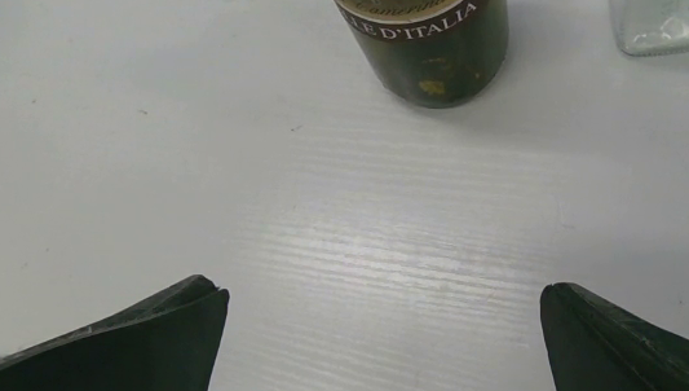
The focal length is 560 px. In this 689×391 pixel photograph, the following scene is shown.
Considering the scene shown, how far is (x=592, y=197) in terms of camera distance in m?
0.26

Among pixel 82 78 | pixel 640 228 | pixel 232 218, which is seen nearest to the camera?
pixel 640 228

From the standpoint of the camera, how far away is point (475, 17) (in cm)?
22.9

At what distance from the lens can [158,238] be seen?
332mm

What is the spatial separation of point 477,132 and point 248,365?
170mm

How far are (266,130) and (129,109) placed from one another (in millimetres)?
99

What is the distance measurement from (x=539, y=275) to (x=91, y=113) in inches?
11.65

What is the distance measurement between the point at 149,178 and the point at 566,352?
28.2cm

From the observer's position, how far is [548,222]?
263mm

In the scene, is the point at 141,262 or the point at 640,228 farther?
the point at 141,262

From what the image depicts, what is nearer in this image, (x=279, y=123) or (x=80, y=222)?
(x=279, y=123)

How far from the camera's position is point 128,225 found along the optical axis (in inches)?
13.43

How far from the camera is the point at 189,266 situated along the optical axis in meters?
0.32

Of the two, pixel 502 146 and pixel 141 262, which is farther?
pixel 141 262

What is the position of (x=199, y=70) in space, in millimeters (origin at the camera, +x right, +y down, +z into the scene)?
(-89, -77, 357)

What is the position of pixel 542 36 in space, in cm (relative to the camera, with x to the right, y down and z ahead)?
(10.5, -8.4, 29.1)

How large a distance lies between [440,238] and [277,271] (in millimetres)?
89

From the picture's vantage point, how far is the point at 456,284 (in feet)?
0.88

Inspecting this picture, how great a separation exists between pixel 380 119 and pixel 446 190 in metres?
0.06

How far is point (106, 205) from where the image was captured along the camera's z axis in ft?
1.15

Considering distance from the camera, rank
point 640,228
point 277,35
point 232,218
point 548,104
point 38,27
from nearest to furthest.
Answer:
1. point 640,228
2. point 548,104
3. point 232,218
4. point 277,35
5. point 38,27

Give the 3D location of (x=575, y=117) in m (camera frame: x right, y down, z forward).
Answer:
(0.117, -0.039, 0.273)

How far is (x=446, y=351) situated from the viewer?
262mm
